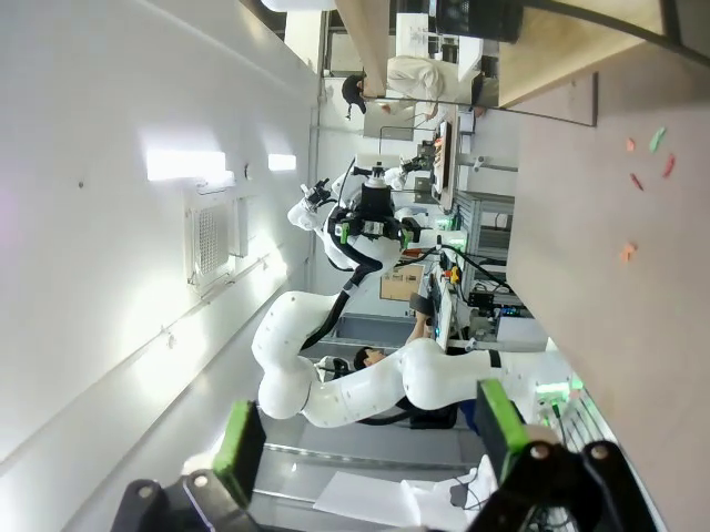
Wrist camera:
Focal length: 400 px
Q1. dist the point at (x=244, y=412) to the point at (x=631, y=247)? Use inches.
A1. About 20.0in

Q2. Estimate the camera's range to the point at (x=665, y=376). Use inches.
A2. About 13.4in

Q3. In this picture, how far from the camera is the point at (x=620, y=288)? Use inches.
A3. About 17.8in

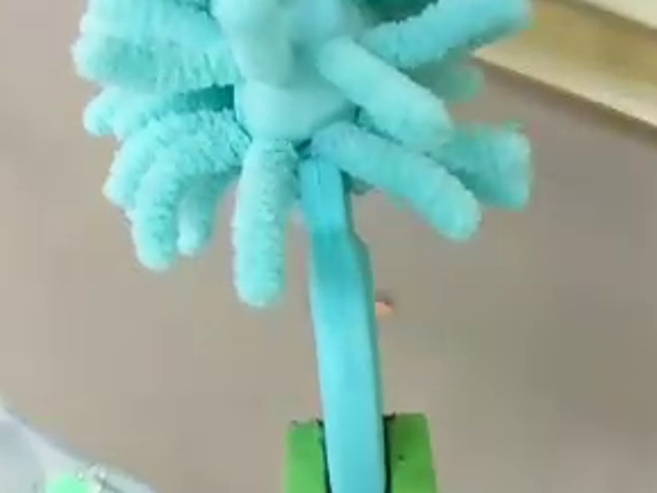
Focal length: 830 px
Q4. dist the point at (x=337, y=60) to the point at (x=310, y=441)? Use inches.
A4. About 2.3in

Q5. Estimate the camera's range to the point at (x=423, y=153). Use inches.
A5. About 4.5in

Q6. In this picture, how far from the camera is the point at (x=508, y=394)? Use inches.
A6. About 20.5in

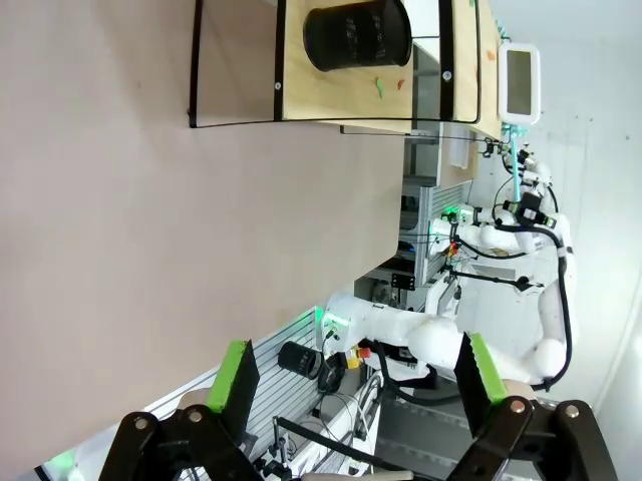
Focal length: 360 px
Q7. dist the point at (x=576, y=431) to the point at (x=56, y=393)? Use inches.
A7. About 18.3in

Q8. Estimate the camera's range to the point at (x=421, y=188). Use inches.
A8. About 77.6in

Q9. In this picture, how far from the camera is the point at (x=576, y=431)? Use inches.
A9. About 2.8in

